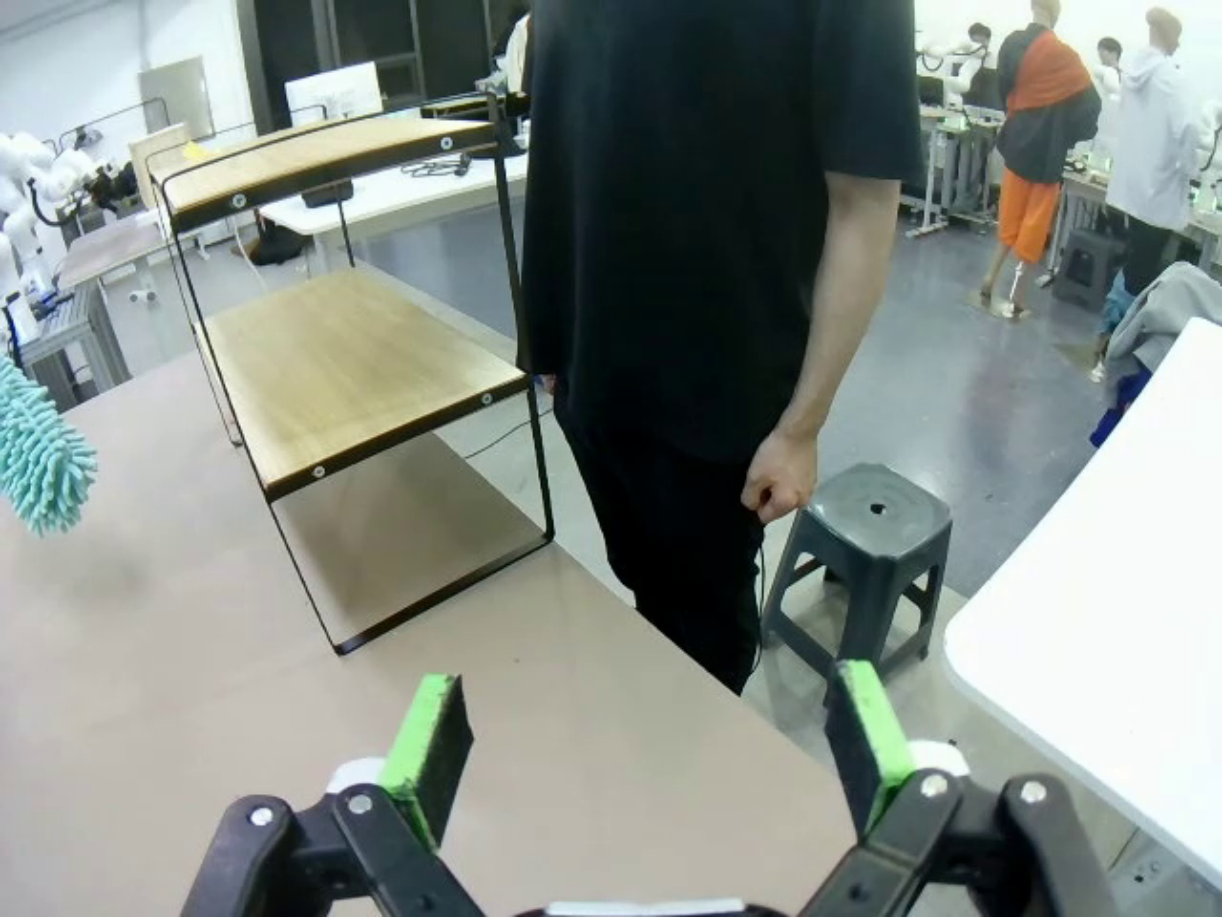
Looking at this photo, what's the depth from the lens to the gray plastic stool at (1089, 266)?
2865 mm
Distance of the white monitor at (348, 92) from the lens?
4333 mm
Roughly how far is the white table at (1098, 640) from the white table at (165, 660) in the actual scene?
773 mm
